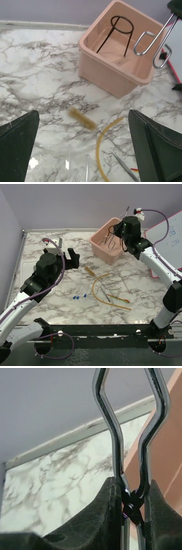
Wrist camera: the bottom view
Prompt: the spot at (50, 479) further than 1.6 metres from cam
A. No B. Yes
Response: A

